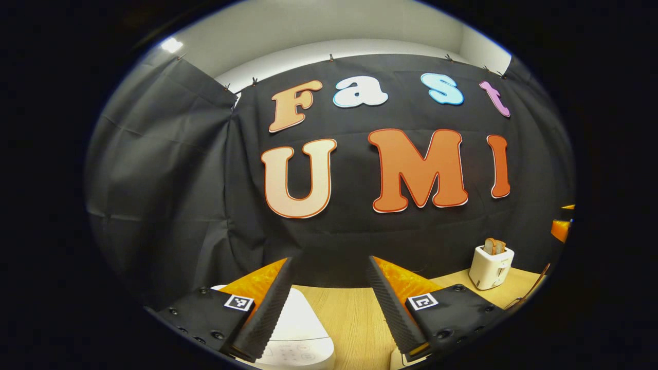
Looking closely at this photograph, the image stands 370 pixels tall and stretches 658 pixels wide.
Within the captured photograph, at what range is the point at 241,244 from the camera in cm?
69.9

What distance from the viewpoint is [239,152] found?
0.796 metres

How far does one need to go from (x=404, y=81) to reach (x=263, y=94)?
30.98 inches

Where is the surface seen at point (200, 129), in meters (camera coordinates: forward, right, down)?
(0.645, -0.695, -0.355)

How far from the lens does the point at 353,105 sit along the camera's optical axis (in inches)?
23.79

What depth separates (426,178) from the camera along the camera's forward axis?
49.7 centimetres

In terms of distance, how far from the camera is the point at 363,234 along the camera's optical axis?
557 mm

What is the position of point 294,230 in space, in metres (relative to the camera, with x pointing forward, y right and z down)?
(0.616, -0.129, 0.196)

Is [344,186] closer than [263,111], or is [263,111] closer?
[344,186]

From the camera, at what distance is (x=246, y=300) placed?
72 mm

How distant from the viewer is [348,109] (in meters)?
0.613

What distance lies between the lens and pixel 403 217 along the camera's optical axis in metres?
0.520

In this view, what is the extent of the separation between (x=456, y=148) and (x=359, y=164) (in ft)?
1.305

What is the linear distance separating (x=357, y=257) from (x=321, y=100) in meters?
0.778

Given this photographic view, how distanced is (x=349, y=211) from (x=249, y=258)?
1.875 feet

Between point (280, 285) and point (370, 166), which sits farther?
point (370, 166)

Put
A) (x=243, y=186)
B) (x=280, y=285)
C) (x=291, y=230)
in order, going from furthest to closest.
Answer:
(x=243, y=186), (x=291, y=230), (x=280, y=285)
